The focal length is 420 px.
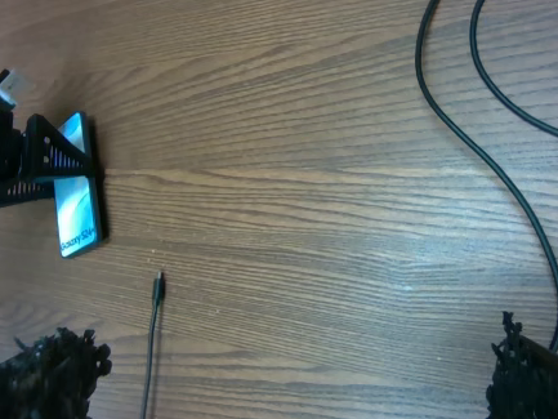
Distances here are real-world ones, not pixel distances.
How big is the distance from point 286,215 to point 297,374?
13.5 centimetres

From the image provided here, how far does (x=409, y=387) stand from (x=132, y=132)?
37.7 cm

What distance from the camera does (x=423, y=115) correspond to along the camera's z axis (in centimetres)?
32.9

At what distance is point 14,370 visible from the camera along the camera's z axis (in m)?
0.073

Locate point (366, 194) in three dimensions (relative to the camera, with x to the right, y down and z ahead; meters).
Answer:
(0.073, -0.013, 0.343)

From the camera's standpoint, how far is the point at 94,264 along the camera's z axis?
18.69 inches

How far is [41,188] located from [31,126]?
0.102 metres

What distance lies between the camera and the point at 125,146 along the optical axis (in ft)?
1.556

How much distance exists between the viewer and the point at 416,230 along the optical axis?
0.321 meters

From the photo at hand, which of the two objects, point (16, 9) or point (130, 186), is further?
point (16, 9)

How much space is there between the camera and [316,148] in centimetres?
36.8

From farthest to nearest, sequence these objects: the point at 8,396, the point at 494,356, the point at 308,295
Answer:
1. the point at 308,295
2. the point at 494,356
3. the point at 8,396

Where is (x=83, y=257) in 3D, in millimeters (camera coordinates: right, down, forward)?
(-222, 54, 485)

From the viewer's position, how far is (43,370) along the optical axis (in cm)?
7.8

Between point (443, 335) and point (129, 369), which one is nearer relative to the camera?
point (443, 335)

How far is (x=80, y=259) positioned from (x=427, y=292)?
0.379 metres

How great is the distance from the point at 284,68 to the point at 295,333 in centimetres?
24.1

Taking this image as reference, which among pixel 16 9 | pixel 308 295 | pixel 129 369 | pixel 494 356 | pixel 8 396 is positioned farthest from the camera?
pixel 16 9

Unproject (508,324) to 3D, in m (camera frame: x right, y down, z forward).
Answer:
(0.158, 0.079, 0.280)

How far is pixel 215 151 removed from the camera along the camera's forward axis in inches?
16.40

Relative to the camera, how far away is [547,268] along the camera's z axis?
279 millimetres

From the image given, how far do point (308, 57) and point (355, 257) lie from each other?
0.614 ft

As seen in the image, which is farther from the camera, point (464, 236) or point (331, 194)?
point (331, 194)
